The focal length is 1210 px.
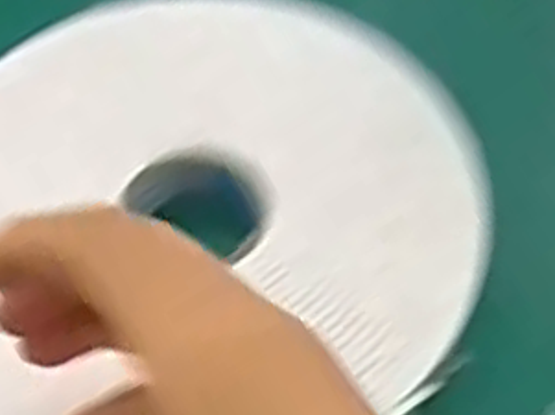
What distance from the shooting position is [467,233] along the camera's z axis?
1.140 feet

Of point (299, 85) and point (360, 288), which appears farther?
point (299, 85)

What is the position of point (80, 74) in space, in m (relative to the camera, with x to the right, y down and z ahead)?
(-0.061, -0.041, 0.380)

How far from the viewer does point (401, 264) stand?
0.342 meters

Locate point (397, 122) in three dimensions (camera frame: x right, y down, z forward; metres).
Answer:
(0.036, -0.026, 0.367)

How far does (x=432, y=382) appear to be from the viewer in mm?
320

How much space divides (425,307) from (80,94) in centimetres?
12.6

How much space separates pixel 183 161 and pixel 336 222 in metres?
0.051

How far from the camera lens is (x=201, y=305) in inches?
8.65

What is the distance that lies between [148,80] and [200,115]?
0.068ft

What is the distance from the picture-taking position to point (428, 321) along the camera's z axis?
0.332m

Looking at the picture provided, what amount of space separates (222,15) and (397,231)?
95mm

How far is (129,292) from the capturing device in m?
0.227

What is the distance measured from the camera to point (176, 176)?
36.3 cm

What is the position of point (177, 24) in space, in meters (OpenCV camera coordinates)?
(-0.031, -0.058, 0.387)

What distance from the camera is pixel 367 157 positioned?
1.181 feet

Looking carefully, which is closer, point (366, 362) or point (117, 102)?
point (366, 362)

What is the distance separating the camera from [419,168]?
0.359m

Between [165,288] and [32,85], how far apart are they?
6.75 inches

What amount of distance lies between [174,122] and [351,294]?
0.258 feet
